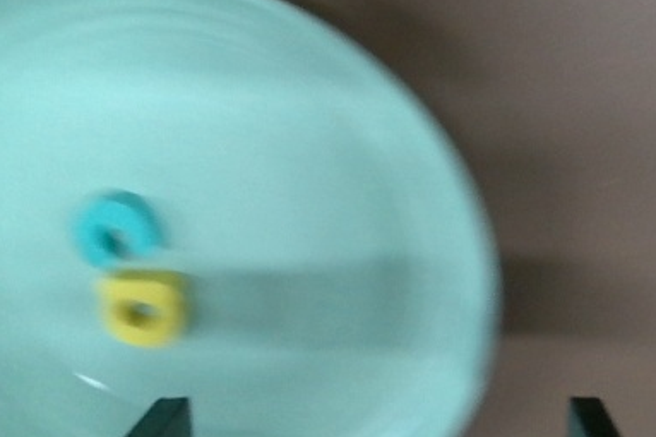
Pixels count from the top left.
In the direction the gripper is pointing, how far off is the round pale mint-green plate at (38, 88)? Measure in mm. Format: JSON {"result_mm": 31}
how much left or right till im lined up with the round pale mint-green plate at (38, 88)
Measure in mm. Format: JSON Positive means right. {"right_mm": -100}
